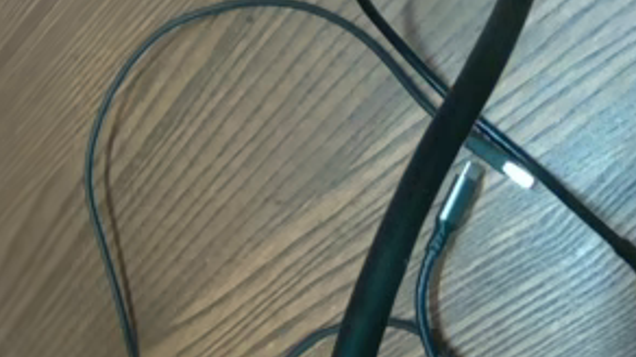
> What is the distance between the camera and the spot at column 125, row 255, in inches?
15.9 in
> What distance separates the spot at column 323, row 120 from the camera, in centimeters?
34.7 cm
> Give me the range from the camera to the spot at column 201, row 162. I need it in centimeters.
38.1 cm
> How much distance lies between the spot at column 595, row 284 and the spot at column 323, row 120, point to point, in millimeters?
145 mm
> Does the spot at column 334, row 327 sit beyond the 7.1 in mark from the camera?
yes
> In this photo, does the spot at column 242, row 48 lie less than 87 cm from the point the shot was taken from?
yes
